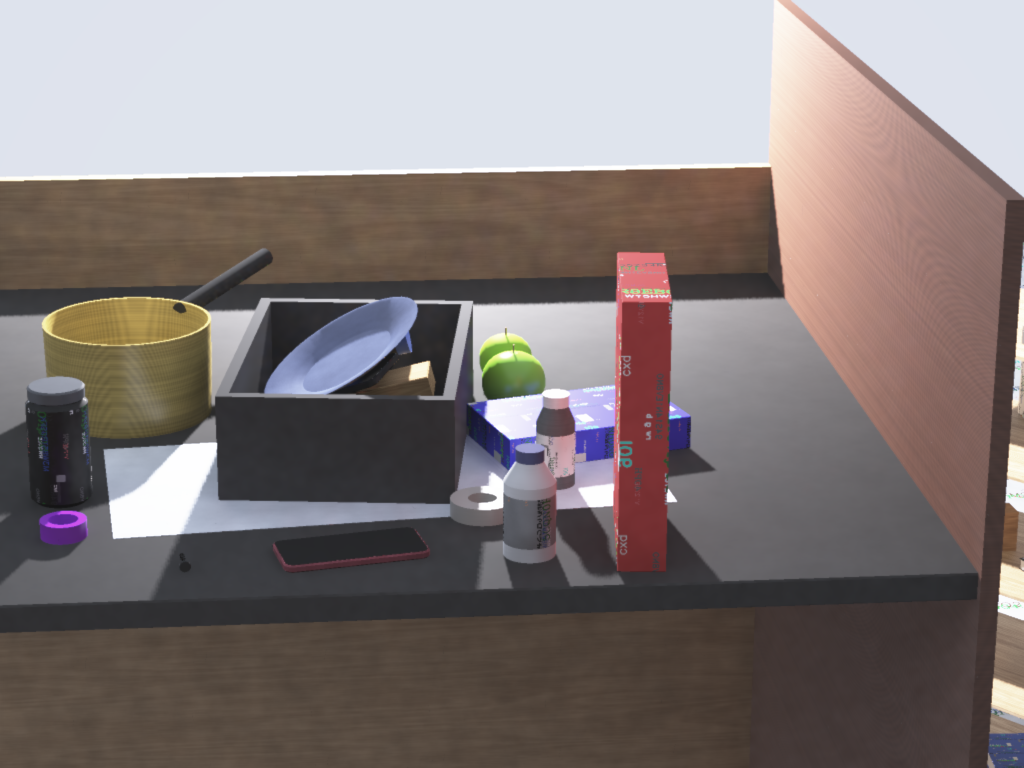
The jar at (58, 442) sits 2.7 m from the camera.
Measured from the camera, the box at (642, 411) is 2.5 m away.
The camera is separated from the bottle at (557, 436) by 2.8 m.
A straight line from the box at (642, 411) to the bottle at (557, 436) would be 0.3 m long.
